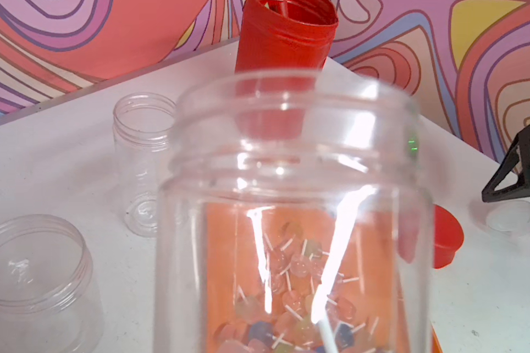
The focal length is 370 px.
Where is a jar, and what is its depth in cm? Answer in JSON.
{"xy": [143, 115], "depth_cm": 29.6}
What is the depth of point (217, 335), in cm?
8.0
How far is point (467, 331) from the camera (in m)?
0.375
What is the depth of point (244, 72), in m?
0.433
